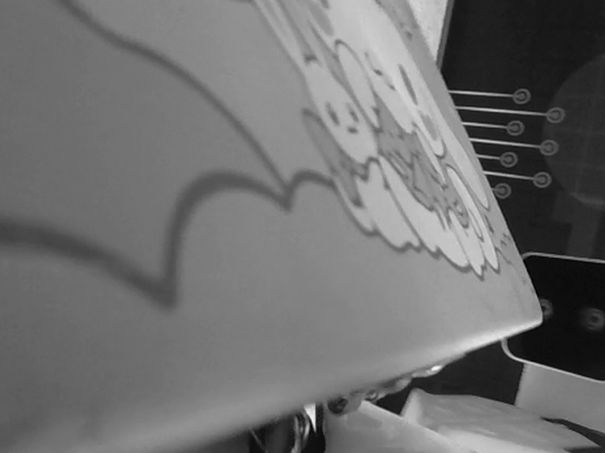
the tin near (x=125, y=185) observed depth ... 4.9 cm
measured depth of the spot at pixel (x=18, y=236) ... 4.0 cm
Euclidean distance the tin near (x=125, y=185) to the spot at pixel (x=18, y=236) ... 1.2 cm
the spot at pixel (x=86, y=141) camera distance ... 4.7 cm
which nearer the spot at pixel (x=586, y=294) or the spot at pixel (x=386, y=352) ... the spot at pixel (x=386, y=352)
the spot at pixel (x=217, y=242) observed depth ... 5.5 cm
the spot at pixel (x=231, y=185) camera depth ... 6.0 cm
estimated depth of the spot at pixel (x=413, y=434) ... 7.4 cm
